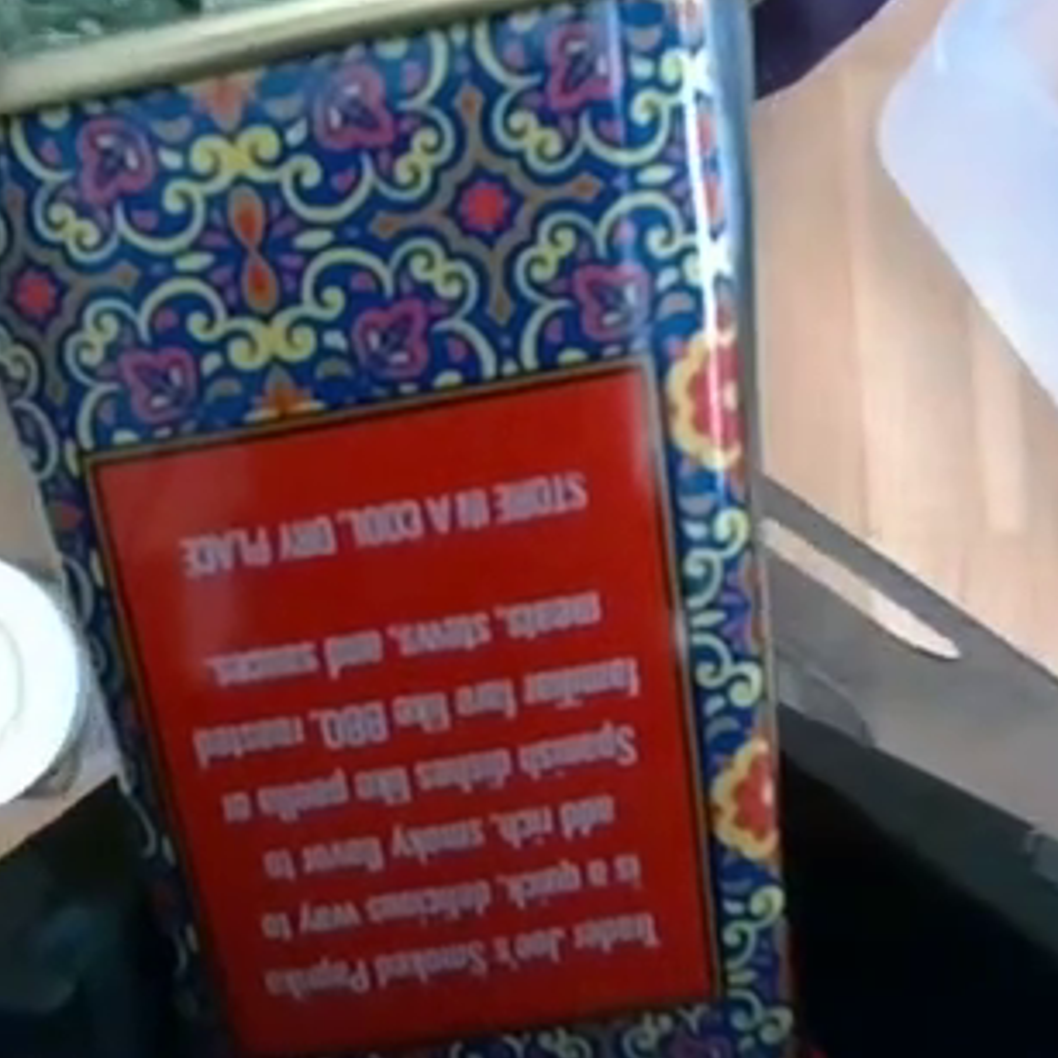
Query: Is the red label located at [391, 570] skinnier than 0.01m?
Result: No.
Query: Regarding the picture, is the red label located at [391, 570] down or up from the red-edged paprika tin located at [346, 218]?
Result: Down.
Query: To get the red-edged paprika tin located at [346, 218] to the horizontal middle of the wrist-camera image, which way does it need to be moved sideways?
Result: Right.
